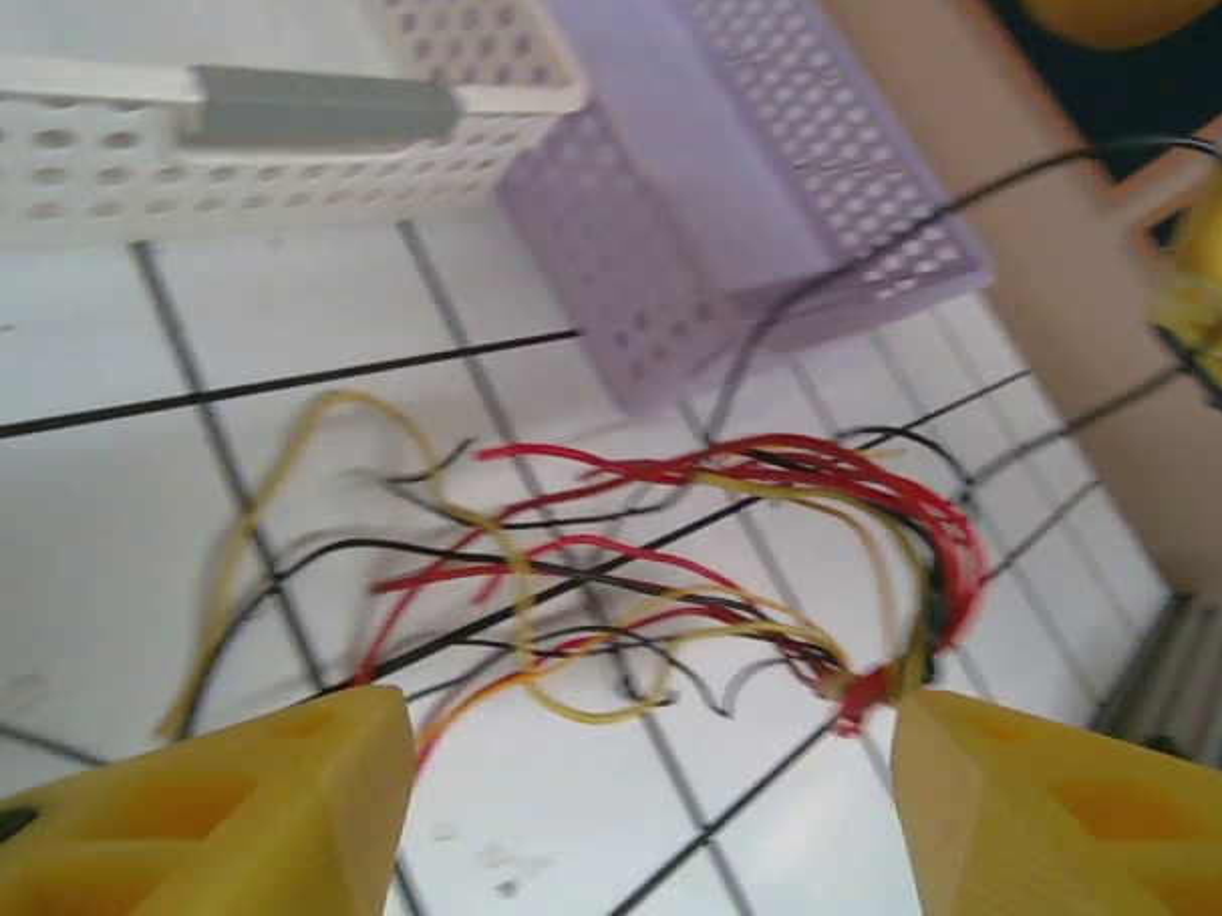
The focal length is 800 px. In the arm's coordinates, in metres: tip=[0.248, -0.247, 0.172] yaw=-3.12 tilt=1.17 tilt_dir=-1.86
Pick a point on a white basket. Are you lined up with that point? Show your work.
White basket: pixel (105, 29)
Spot straight below the gripper: (281, 864)
Offset right in the image ≈ -0.128 m
Offset up in the image ≈ 0.255 m
Image right, in the arm's axes = (cos(yaw), sin(yaw)) = (cos(-3.12), sin(-3.12)) = (-1.000, -0.022)
Image up, in the arm's axes = (-sin(yaw), cos(yaw)) = (0.022, -1.000)
Move = offset right * image right + offset up * image up = -0.128 * (-1.000, -0.022) + 0.255 * (0.022, -1.000) = (0.134, -0.252) m
Target = tip + move = (0.248, -0.247) + (0.134, -0.252) = (0.382, -0.499) m
Distance to move = sqrt(0.134^2 + (-0.252)^2) = 0.285 m
Lined up (within 0.02 m)? 0.285 >= 0.02, so no
